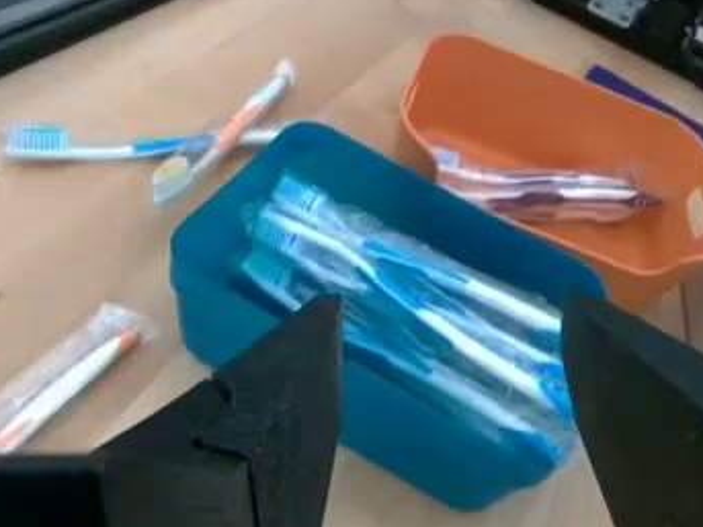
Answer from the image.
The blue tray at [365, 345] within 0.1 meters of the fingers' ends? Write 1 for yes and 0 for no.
0

